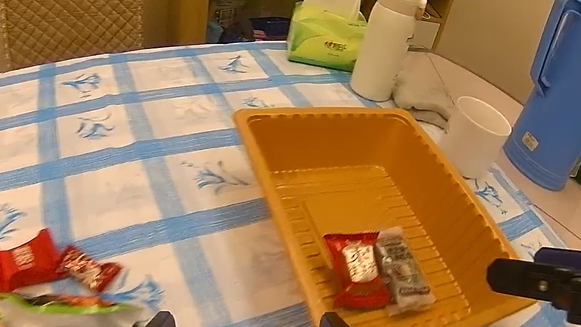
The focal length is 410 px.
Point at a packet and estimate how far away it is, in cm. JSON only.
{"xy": [363, 290], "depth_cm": 33.0}
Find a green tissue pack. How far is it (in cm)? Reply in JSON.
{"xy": [324, 39], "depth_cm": 60.5}
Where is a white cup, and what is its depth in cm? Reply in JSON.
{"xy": [477, 134], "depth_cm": 44.0}
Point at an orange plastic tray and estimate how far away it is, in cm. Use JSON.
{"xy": [330, 168], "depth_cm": 46.0}
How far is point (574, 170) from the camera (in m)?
0.54
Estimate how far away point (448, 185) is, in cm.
38.7
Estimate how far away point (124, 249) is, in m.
0.35
